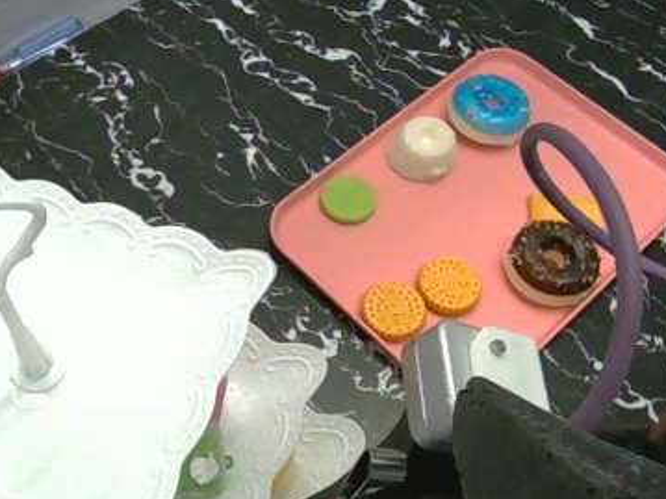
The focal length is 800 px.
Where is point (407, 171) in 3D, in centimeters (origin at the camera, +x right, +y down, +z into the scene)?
(5.9, -6.3, 68.0)

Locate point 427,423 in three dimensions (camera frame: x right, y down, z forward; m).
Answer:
(0.032, 0.060, 0.279)

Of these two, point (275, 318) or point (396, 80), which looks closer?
point (275, 318)

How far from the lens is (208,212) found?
2.132ft

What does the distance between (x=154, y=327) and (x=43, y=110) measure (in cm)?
44.6

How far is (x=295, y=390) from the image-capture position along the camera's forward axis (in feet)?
1.40

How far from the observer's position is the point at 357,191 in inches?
26.10

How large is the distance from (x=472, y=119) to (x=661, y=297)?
0.671 feet

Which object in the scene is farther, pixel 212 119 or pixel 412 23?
pixel 412 23

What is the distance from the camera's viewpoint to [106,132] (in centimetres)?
68.2

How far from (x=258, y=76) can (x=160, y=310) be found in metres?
0.45

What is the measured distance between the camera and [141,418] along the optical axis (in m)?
0.29

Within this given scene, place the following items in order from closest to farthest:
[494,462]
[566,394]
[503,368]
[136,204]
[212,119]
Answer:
[494,462], [503,368], [566,394], [136,204], [212,119]

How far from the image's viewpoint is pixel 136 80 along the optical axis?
716 mm

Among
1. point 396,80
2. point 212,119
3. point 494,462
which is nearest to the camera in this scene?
point 494,462

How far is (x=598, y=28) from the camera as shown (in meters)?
0.80

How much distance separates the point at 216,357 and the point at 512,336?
10.8 centimetres

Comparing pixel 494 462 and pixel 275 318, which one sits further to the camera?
pixel 275 318

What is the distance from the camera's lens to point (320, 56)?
75.2cm

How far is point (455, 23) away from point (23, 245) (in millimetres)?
630

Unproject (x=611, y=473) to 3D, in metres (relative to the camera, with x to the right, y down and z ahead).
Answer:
(0.033, 0.027, 0.099)

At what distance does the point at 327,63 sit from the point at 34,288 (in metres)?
0.48

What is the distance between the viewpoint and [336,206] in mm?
654
